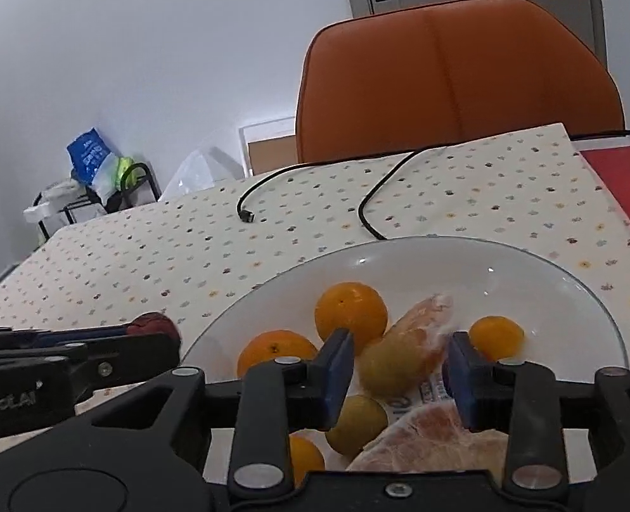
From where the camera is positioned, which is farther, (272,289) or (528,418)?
(272,289)

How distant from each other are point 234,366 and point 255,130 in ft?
5.412

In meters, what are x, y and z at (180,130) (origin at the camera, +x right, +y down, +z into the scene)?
(-0.574, -0.509, 1.877)

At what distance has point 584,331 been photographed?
184 mm

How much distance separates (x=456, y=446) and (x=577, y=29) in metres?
1.683

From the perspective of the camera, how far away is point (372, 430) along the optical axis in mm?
190

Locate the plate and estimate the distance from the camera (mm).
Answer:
(576, 297), 197 mm

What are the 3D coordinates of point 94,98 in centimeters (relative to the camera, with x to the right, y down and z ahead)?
(-101.2, -67.2, 187.9)

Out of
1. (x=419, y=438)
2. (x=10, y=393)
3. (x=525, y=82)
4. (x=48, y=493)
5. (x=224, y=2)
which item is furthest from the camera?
(x=224, y=2)

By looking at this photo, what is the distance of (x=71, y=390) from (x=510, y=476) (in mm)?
113

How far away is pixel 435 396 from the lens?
8.45 inches

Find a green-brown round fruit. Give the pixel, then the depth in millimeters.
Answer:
(393, 367), 218 millimeters

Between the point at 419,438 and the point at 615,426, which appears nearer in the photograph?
the point at 615,426

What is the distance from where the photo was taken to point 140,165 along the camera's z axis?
1932 mm

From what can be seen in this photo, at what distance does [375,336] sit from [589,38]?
64.81 inches

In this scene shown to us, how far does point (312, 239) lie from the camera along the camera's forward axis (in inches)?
15.58

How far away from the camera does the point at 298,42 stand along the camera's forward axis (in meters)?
1.603

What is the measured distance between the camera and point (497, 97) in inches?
24.46

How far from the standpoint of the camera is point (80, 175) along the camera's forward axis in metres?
1.809
